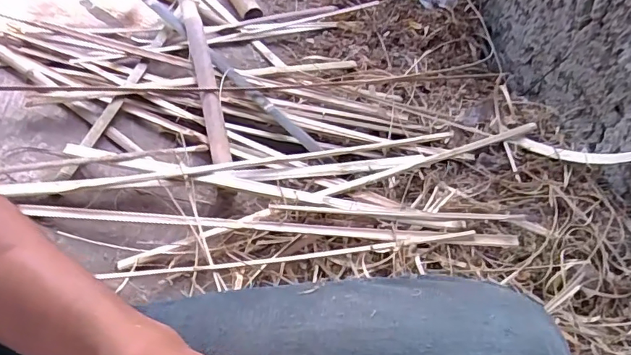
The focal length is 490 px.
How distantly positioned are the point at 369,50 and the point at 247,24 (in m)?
0.35

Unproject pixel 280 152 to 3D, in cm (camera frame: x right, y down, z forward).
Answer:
(-7.5, -5.2, 104.4)

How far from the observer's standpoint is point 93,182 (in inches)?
36.50

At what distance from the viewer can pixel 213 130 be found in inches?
42.41

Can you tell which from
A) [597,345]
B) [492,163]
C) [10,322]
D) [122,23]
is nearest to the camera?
[10,322]

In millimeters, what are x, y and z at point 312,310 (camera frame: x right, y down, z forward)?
(-2, 89, 329)

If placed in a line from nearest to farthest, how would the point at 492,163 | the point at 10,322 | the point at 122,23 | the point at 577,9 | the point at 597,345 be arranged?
1. the point at 10,322
2. the point at 597,345
3. the point at 492,163
4. the point at 577,9
5. the point at 122,23

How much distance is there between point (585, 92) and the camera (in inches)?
45.92

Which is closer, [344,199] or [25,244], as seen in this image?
[25,244]

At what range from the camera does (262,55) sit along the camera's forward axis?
1.35 metres

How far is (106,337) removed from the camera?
257 millimetres

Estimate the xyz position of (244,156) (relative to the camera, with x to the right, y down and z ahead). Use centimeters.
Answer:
(-15.1, -4.5, 103.8)

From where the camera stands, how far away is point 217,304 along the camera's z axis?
0.36 meters

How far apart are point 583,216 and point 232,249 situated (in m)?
0.68

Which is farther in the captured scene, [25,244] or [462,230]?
[462,230]

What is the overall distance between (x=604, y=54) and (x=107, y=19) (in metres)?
1.23

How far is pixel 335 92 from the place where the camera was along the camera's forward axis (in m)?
1.23

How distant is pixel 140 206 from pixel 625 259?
92.4cm

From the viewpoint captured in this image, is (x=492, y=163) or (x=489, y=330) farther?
(x=492, y=163)

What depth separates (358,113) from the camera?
1180 mm

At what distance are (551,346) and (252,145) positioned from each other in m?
0.84

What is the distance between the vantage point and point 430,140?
1.16 meters

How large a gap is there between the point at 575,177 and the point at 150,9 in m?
1.11
